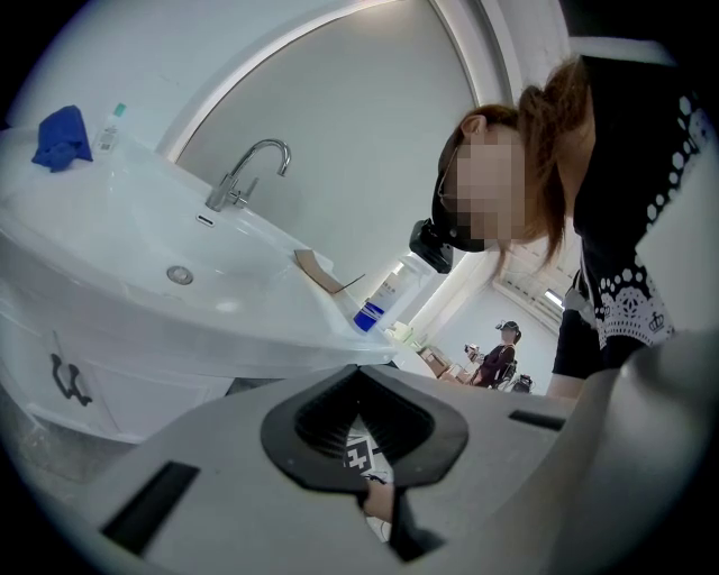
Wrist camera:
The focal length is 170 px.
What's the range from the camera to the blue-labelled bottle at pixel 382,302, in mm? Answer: 436 mm.
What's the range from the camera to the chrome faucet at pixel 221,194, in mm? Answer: 366 mm.
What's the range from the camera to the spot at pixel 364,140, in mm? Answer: 685 mm.
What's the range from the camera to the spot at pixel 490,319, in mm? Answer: 3311 mm.
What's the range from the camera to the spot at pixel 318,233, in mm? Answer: 867 mm.
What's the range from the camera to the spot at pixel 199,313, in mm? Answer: 124 mm.
